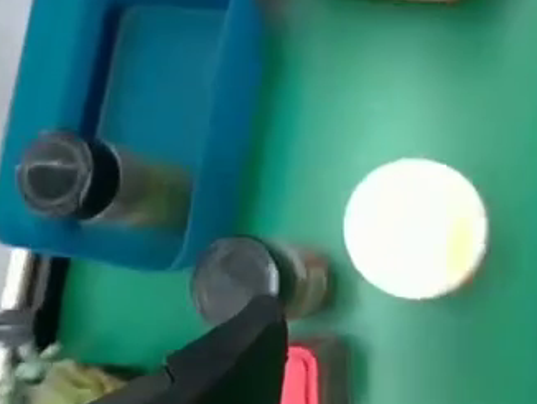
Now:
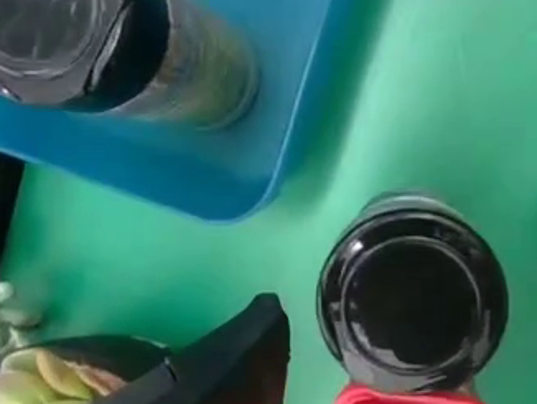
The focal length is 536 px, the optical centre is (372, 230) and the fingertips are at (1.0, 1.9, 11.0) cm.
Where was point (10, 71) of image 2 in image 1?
[46, 204]
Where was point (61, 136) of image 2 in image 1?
[82, 240]
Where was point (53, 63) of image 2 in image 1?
[65, 197]
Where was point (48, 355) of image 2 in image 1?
[80, 364]
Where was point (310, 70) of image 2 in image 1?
[200, 183]
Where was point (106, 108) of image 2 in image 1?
[92, 214]
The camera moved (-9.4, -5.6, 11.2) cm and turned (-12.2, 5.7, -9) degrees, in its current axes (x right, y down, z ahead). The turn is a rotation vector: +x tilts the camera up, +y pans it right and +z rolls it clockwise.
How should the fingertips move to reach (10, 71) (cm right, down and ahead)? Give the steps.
In image 1: (46, 204)
Lens distortion: small
Without the rotation = (46, 204) rotated by (12.2, -5.7, 9) degrees = (-31, 18)
Disparity in y = 18 - 71 = -53 px
Pixels from centre = 18 - 230 = -212 px
Depth = (focal length * move down - pixels from centre * move ahead) / disparity = (536 * (-5.6) - (-212) * 11.2) / (-53) = (-3001.6 - (-2374.4)) / (-53) = -627.2 / (-53) = 11.8 cm
Right of the camera = (x - centre x) * depth / focal length = (10 - 372) * 11.8 / 536 = -8.0 cm
Down from the camera = (y - centre y) * depth / focal length = (71 - 230) * 11.8 / 536 = -3.5 cm
From the fingertips = (right, down, depth) - fingertips = (-8.0, -3.5, 11.8) - (1.0, 1.9, 11.0) = (-9.0, -5.4, 0.8) cm
Is that point where the fingertips would close? no
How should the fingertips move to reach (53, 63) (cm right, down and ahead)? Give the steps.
In image 1: (65, 197)
Lens distortion: too large to triangulate
Estimated depth: about 11.6 cm
Right of the camera = (x - centre x) * depth / focal length = (53 - 372) * 11.6 / 536 = -6.9 cm
Down from the camera = (y - centre y) * depth / focal length = (63 - 230) * 11.6 / 536 = -3.6 cm
From the fingertips = (right, down, depth) - fingertips = (-6.9, -3.6, 11.6) - (1.0, 1.9, 11.0) = (-7.9, -5.5, 0.6) cm
Is that point where the fingertips would close? no
